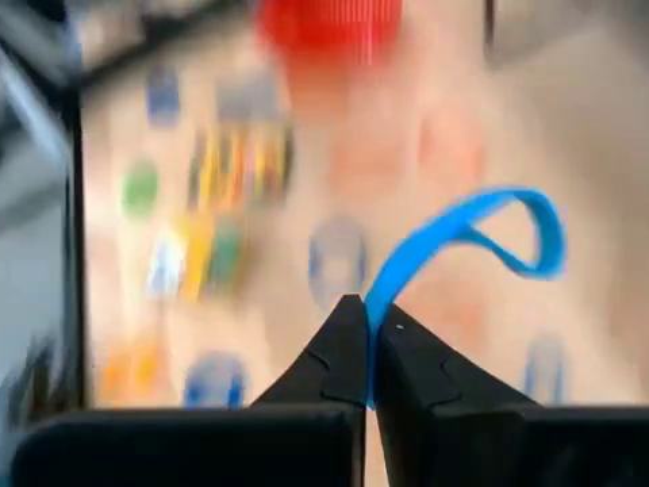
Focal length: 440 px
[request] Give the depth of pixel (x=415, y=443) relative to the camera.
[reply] 6.8 centimetres.
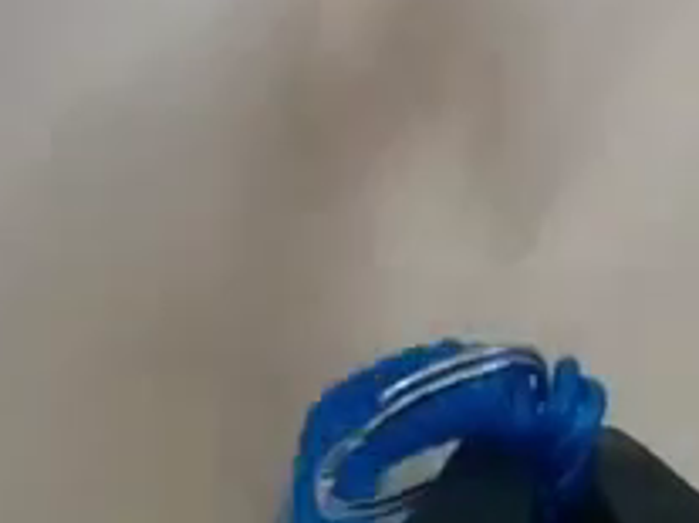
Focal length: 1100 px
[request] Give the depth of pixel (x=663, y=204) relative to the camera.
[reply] 14.6 centimetres.
